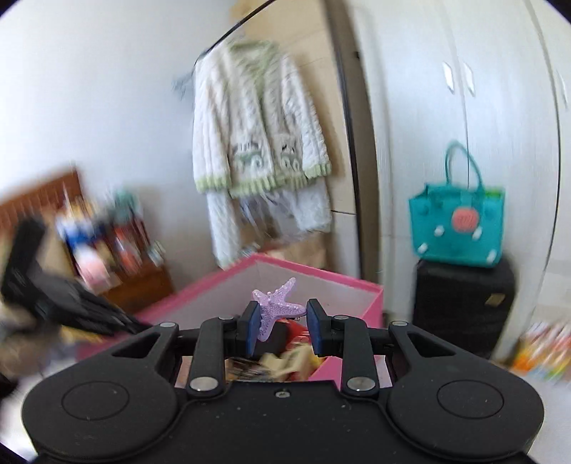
How much distance separates the camera from point [102, 244]?
(A) 1606 mm (B) 474 mm (C) 712 mm (D) 1069 mm
-> D
How far apart are point [141, 39] and point [102, 244] in real space, point to point?
(A) 7118 mm (B) 1209 mm (C) 3942 mm (D) 2183 mm
-> B
distance camera point [230, 27]
(A) 2711 mm (B) 655 mm (C) 1332 mm
-> C
what depth is point [78, 268] at
(A) 1003 mm (B) 644 mm
-> A
Say the depth of point [130, 121].
(A) 523 mm (B) 785 mm (C) 1179 mm
-> C
i need the depth for point [436, 156]
(A) 774 mm (B) 1212 mm (C) 494 mm
-> A
What's the z-distance of point [359, 90] from the camera?
(A) 1920 mm (B) 589 mm (C) 1064 mm
-> C
For this image, determine the depth of point [141, 39].
(A) 1565 mm (B) 1033 mm (C) 2370 mm
-> B
